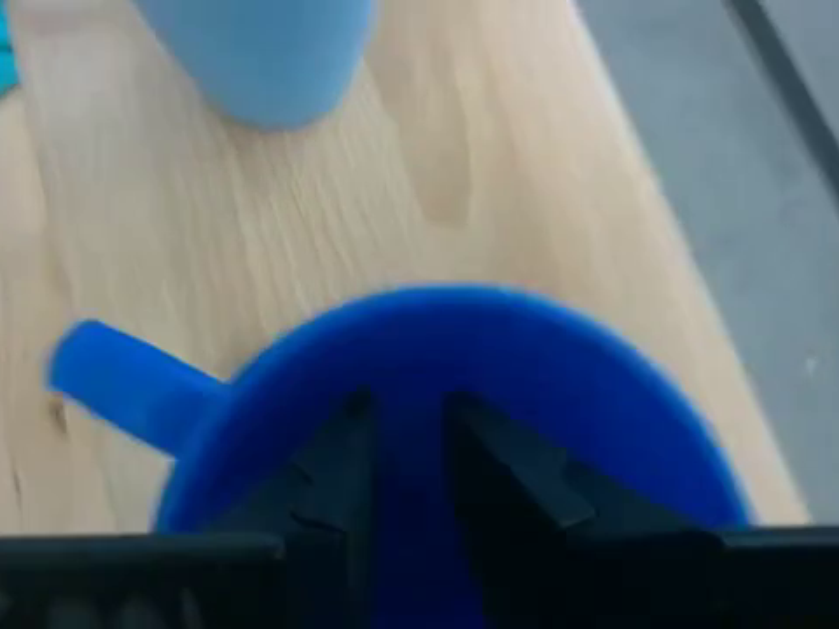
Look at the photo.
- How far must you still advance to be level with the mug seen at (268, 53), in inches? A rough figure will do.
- 3 inches
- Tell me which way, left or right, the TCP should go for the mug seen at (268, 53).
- Left
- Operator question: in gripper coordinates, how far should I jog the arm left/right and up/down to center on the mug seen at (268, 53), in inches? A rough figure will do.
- Left by 1 inch and up by 3 inches
